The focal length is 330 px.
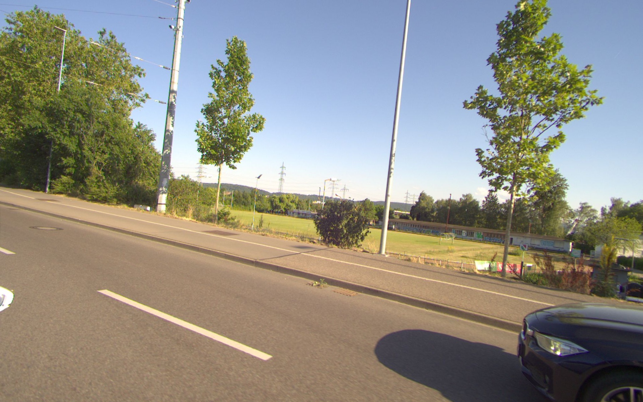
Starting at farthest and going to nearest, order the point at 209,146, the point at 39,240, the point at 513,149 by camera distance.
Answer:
the point at 209,146, the point at 513,149, the point at 39,240

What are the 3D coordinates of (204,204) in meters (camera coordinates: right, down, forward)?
(-8.44, -0.39, 23.45)

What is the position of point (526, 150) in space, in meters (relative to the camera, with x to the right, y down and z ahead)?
(5.84, -1.63, 9.49)

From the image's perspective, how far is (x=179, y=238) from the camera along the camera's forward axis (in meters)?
10.3

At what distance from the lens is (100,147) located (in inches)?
994

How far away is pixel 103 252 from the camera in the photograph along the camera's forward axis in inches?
295

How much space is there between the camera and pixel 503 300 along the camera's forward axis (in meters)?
6.77

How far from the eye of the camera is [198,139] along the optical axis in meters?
15.3

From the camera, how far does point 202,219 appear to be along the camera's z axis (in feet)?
56.7

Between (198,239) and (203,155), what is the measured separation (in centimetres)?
662

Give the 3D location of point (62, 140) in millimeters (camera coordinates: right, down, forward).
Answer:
(-18452, -4751, 23399)

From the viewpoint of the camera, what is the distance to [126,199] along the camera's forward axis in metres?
19.5

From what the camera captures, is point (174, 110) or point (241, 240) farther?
point (174, 110)

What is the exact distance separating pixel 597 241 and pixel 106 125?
99059 mm

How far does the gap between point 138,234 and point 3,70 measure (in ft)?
96.9

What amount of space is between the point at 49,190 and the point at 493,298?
102ft

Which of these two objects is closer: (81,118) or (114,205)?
(114,205)

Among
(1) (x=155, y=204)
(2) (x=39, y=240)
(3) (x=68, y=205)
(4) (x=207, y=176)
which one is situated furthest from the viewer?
(4) (x=207, y=176)

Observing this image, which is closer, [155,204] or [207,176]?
[155,204]

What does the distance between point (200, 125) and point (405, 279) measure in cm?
1148

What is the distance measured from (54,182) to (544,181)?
101 ft

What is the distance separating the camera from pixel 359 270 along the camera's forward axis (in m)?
8.31

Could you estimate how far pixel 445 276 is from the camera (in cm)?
867
